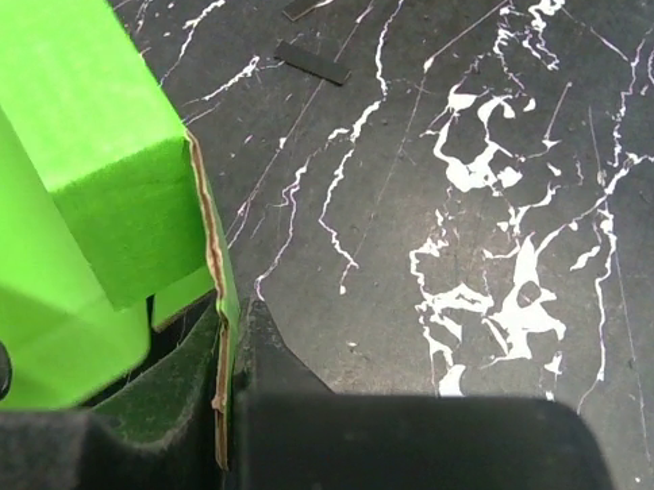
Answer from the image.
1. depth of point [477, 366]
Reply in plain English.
Depth: 183 millimetres.
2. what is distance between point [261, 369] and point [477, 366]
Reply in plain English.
My estimate is 105 millimetres.
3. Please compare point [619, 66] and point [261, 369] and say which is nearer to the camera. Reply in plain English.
Pretty sure it's point [261, 369].
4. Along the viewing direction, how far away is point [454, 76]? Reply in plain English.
It's 221 millimetres away.
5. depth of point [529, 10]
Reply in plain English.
Estimated at 232 millimetres.
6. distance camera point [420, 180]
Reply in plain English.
About 205 millimetres.
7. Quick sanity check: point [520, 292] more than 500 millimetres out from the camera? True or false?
False.
